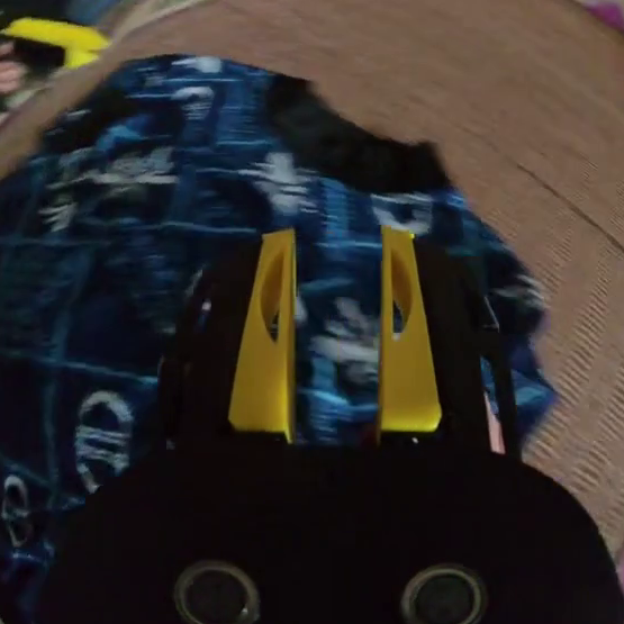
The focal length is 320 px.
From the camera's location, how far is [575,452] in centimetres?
20.4

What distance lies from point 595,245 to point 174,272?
0.414 m

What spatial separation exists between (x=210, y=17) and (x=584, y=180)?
0.599m

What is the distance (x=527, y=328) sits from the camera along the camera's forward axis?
0.223m

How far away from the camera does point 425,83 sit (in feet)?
1.008

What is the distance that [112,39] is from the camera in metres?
0.311

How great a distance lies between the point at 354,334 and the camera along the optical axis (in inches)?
8.99

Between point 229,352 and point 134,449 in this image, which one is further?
point 134,449

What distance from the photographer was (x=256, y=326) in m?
0.084

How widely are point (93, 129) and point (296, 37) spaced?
0.296 metres

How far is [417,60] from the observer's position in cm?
32.2

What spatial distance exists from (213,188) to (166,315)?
0.379 ft

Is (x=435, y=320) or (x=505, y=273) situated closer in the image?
(x=435, y=320)

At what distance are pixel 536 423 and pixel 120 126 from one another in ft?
1.607

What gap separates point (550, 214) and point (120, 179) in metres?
0.440

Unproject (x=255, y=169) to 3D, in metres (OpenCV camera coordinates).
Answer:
(-0.053, -0.126, 0.264)

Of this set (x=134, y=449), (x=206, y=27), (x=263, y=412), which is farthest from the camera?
(x=206, y=27)

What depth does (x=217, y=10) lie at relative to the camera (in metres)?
0.351

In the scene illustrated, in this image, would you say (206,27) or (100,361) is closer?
(100,361)

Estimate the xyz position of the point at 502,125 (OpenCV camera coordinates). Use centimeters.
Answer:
(23.1, -21.4, 29.3)

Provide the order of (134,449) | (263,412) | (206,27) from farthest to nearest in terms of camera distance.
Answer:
(206,27) > (134,449) > (263,412)

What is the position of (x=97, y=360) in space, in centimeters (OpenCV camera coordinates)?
(-16.6, 4.6, 22.1)

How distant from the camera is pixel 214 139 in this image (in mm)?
273
